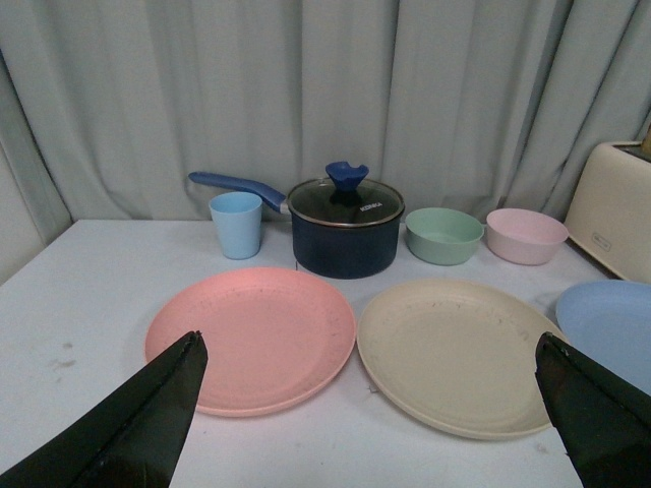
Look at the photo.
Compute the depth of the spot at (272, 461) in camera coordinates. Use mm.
Along the camera's viewing axis, the spot at (272, 461) is 340 millimetres out.

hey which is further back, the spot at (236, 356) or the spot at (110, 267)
Out of the spot at (236, 356) and the spot at (110, 267), the one further from the camera is the spot at (110, 267).

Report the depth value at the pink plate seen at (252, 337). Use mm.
The pink plate seen at (252, 337) sits 464 millimetres from the camera.

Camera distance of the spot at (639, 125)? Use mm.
The spot at (639, 125) lies at roughly 608 millimetres from the camera.

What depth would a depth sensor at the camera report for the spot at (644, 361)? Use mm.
The z-distance from the camera to the spot at (644, 361) is 442 millimetres.

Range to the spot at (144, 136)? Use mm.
The range from the camera to the spot at (144, 136) is 606 millimetres.

